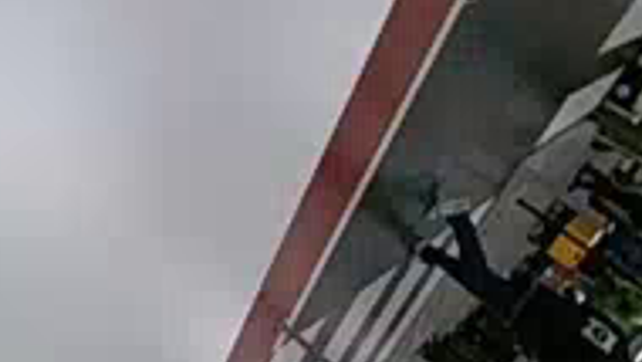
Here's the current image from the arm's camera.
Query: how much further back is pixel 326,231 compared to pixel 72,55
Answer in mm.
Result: 3381 mm
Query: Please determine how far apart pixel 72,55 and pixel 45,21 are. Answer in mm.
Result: 24 mm
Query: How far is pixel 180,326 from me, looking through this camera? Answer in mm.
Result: 571 mm
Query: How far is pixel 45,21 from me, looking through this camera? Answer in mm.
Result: 281 mm
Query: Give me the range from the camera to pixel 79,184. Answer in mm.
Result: 357 mm
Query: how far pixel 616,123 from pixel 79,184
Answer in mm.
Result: 8304 mm
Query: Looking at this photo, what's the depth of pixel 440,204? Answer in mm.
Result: 5192 mm
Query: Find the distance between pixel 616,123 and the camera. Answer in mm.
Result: 8035 mm
